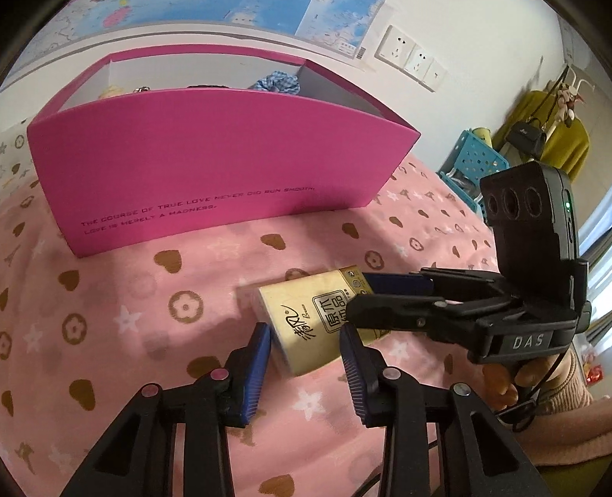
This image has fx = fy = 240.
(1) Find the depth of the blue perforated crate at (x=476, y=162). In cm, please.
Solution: 68.6
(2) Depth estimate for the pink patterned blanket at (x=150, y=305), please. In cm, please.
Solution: 11.7
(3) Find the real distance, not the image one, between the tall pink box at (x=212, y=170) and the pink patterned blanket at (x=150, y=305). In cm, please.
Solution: 8.9
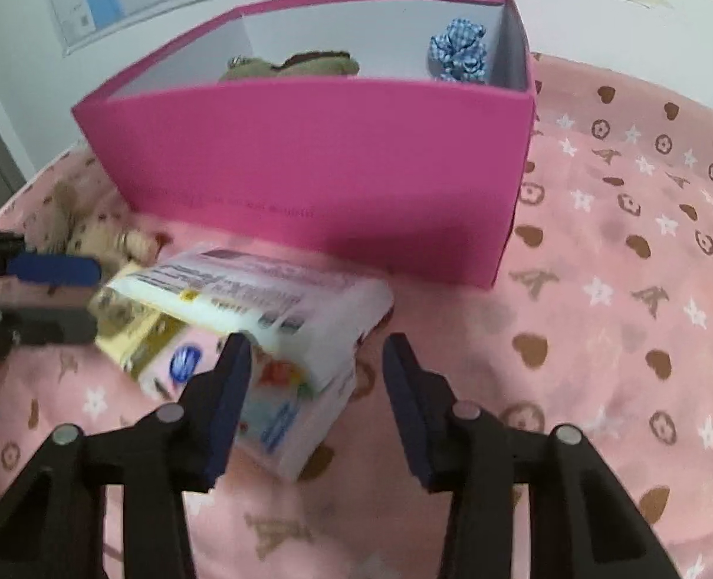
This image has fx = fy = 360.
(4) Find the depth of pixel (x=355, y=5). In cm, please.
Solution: 26.9
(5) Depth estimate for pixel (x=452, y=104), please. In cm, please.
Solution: 10.7
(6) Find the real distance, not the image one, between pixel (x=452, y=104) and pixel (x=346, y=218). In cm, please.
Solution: 8.1
